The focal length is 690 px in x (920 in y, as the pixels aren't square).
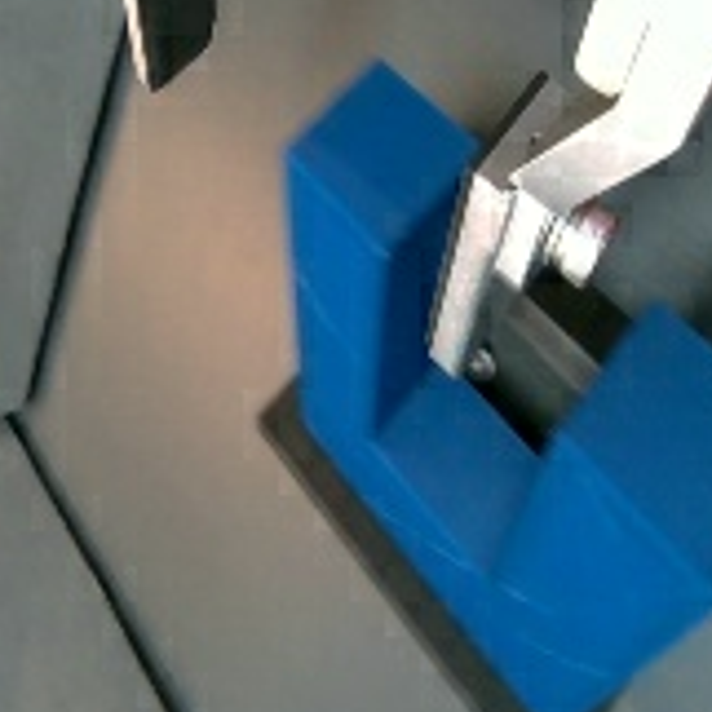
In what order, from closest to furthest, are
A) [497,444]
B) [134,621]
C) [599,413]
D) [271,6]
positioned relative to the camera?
[599,413]
[497,444]
[271,6]
[134,621]

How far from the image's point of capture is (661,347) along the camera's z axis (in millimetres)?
130

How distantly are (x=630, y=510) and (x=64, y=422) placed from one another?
31.2 cm

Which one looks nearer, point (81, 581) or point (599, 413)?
point (599, 413)

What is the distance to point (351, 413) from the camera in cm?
19.1

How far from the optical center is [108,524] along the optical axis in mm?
345

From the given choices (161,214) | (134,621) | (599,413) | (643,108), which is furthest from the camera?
(134,621)

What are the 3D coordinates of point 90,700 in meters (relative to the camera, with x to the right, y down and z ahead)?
(-0.128, 0.125, 0.323)

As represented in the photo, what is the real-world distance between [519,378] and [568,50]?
7.3 cm

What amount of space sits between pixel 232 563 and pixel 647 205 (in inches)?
7.64

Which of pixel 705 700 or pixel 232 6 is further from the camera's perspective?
pixel 232 6

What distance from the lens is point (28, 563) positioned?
347mm

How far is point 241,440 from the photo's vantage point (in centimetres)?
28.9

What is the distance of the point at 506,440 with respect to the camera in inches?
7.59

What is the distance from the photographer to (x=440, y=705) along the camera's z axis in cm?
25.2

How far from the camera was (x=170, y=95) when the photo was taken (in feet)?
0.951

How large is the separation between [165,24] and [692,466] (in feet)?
0.410

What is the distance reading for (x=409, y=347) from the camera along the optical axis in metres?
0.174

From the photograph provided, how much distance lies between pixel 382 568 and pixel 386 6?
0.138 meters

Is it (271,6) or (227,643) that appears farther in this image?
(227,643)

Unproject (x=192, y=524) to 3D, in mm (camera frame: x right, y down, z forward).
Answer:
(-75, 58, 310)

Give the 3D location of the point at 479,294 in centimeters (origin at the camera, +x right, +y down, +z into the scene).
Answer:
(2.0, -0.8, 12.0)

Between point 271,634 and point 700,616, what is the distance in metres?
0.202
